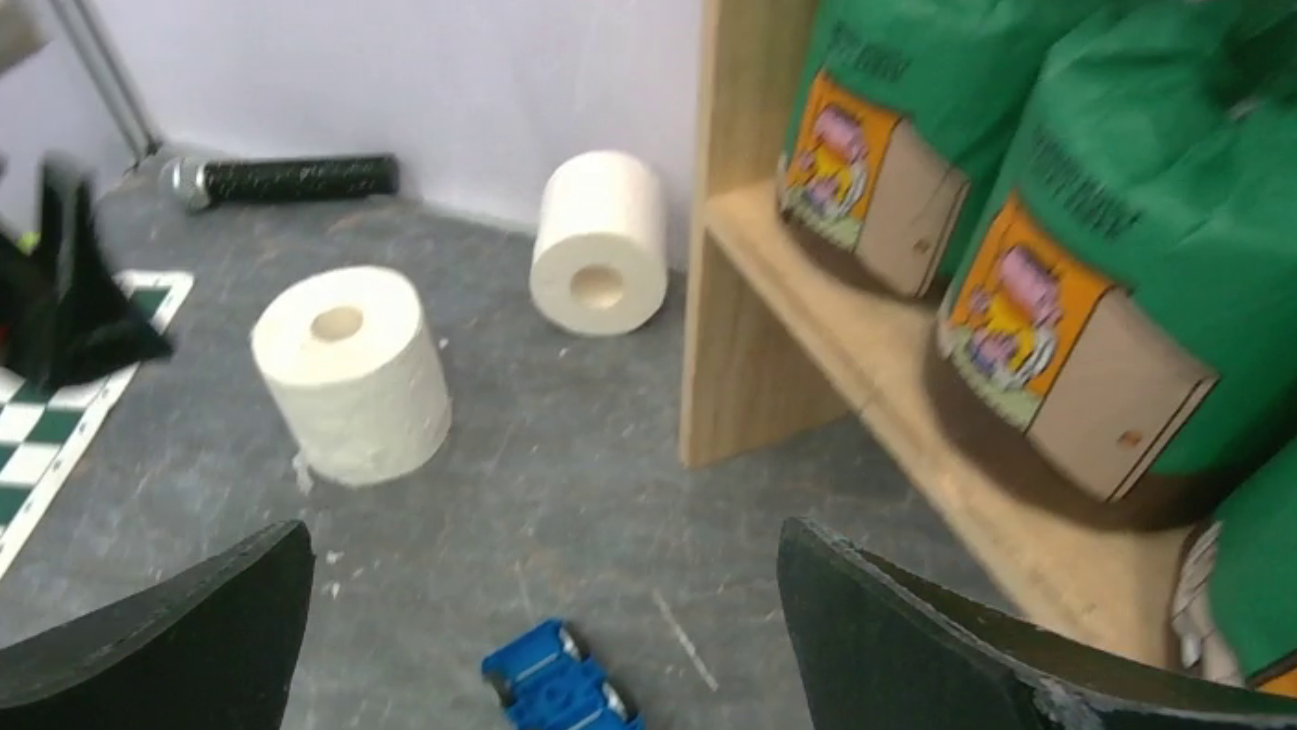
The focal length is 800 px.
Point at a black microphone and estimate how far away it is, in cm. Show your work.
Pixel: (199, 180)
Endpoints: (162, 184), (399, 180)
Span in the image = √((399 - 162)² + (184 - 180)²) = 237 px
Physical span ≈ 23.0 cm
Distance from the camera = focal length · physical span / span in the image = 800 · 23.0 / 237 = 77.6 cm
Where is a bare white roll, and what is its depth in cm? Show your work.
Pixel: (339, 336)
Endpoints: (317, 277), (391, 478)
Span in the image = √((391 - 317)² + (478 - 277)²) = 214 px
Physical span ≈ 14.7 cm
Distance from the camera = focal length · physical span / span in the image = 800 · 14.7 / 214 = 55.0 cm
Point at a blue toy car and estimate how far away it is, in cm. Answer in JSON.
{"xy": [569, 708], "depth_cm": 41.1}
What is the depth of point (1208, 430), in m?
0.20
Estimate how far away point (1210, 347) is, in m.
0.18
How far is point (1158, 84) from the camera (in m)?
0.19
